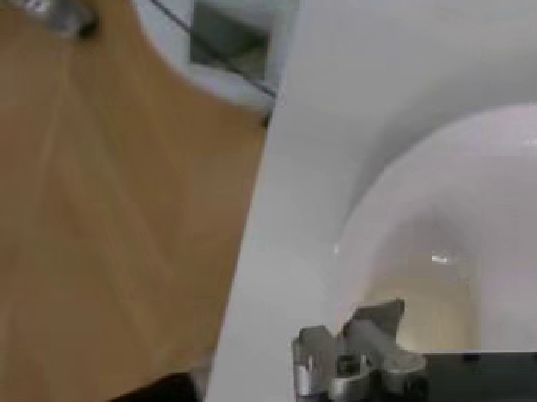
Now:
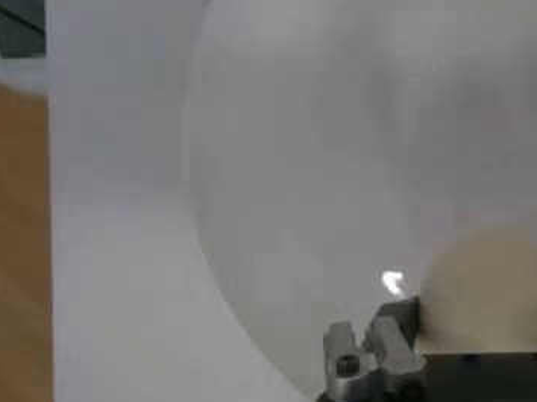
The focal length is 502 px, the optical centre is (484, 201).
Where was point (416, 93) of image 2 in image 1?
[486, 271]
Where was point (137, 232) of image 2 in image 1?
[280, 309]
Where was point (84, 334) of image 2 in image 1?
[231, 365]
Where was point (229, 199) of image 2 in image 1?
[345, 311]
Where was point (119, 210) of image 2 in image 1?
[273, 291]
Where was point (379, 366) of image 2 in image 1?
on the gripper
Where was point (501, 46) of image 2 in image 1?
out of view
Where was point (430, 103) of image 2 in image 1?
[493, 280]
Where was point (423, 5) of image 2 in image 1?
[507, 213]
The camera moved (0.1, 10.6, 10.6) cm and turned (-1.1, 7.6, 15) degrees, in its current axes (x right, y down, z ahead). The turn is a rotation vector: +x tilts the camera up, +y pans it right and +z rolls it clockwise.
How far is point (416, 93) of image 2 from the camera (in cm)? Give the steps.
Match in image 1: (486, 271)
Lens distortion: small
Without the rotation = (486, 271) rotated by (1.1, -7.6, -15) degrees = (437, 267)
Shift in y = 267 − 93 = 174 px
Pixels from centre = 267 − 201 = 66 px
Depth = (focal length × move down − pixels from centre × move ahead) ÷ shift = (502 × 10.6 − 66 × 10.6) ÷ 174 = (5321.2 − 699.6) ÷ 174 = 4621.6 ÷ 174 = 26.6 cm
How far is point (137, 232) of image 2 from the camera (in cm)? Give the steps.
Match in image 1: (280, 309)
Lens distortion: small
Without the rotation = (280, 309) rotated by (1.1, -7.6, -15) degrees = (236, 366)
Shift in y = 366 − 232 = 134 px
Pixels from centre = 366 − 201 = 165 px
Depth = (focal length × move down − pixels from centre × move ahead) ÷ shift = (502 × 10.6 − 165 × 10.6) ÷ 134 = (5321.2 − 1749) ÷ 134 = 3572.2 ÷ 134 = 26.7 cm
